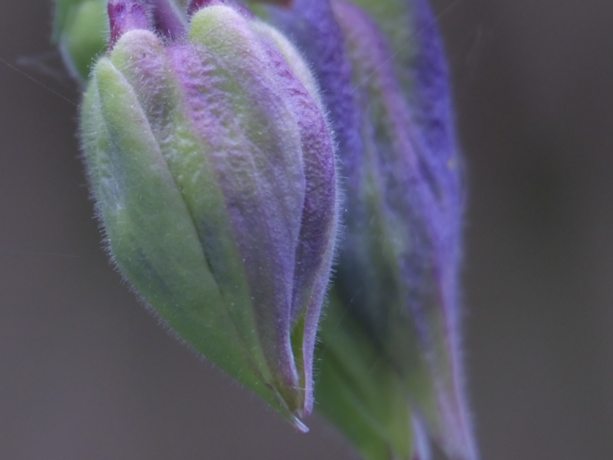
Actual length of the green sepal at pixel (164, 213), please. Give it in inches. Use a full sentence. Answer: The object referred to as the green sepal at pixel (164, 213) is roughly 0.6 in long.
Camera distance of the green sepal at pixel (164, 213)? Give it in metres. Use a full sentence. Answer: Along the camera's viewing axis, the green sepal at pixel (164, 213) is 0.070 m out.
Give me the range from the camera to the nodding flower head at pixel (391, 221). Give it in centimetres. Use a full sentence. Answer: The estimated depth of the nodding flower head at pixel (391, 221) from the camera is 7.5 cm.
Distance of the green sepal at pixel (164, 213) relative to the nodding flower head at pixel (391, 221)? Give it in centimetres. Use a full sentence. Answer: The distance from the nodding flower head at pixel (391, 221) to the green sepal at pixel (164, 213) is 1.2 cm.
